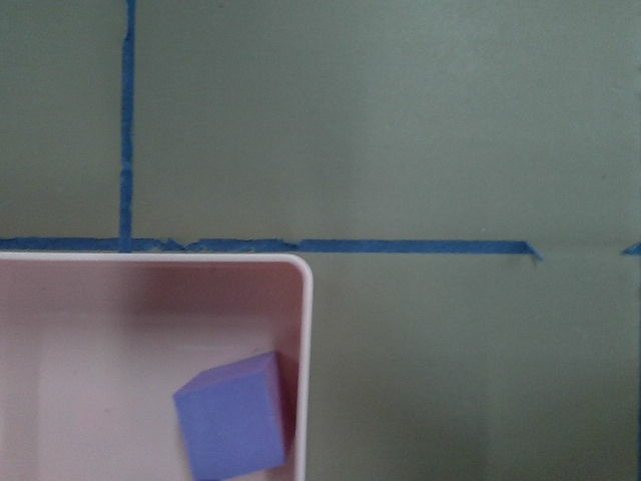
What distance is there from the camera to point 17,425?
0.356 m

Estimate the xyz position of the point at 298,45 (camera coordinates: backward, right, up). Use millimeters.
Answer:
(-362, -18, 151)

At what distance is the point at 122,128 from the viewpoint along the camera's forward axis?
367 millimetres

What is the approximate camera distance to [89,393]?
35.5 centimetres

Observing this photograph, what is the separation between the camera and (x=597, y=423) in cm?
34.7

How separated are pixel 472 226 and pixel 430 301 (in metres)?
0.065

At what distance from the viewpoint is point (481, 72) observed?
356 millimetres

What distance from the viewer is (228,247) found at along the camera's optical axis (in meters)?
0.360

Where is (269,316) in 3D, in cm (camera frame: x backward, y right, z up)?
(-35.2, -3.9, -5.9)

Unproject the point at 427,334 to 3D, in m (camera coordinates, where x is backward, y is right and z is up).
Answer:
(-0.353, 0.080, -0.073)

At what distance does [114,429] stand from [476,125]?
14.21 inches

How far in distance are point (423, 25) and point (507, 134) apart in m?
0.107

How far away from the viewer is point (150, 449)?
0.351 m

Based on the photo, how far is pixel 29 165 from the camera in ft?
1.213

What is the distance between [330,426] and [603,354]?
0.213 meters

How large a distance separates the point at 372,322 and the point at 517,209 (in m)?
0.140

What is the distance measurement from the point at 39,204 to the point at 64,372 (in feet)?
0.437

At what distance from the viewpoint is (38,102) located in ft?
1.215
